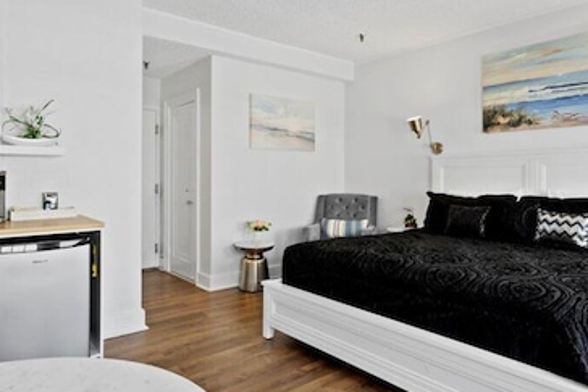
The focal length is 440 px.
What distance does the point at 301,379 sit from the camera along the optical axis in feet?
8.76

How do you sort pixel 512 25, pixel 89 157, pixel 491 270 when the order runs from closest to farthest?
pixel 491 270 → pixel 89 157 → pixel 512 25

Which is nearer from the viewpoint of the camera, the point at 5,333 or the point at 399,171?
the point at 5,333

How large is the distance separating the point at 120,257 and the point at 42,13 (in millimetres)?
1805

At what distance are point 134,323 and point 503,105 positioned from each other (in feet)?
12.3

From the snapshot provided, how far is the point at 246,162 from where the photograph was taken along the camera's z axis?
4922 mm

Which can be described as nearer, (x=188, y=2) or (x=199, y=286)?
(x=188, y=2)

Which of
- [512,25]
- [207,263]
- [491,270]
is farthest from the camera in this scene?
[207,263]

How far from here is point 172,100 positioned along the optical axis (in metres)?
5.40

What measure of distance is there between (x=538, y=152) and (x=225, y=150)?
10.1 ft

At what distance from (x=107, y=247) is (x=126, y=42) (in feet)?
5.14

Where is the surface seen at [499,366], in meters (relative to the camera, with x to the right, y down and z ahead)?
(0.90, 0.74, 1.90)

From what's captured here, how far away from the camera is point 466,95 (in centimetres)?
442

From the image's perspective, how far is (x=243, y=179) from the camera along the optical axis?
491 cm

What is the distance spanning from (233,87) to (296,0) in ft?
4.47

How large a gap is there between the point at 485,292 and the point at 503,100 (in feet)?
8.73

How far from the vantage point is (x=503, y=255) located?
2.70m

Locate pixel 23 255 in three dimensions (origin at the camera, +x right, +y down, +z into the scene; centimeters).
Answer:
(-148, 32, 255)

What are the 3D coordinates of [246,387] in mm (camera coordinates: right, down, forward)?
(-262, 1088, 2591)

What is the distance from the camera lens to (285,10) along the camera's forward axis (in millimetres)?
3901

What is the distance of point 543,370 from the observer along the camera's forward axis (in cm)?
181

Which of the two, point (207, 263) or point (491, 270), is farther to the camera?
point (207, 263)

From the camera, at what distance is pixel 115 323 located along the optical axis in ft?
11.2
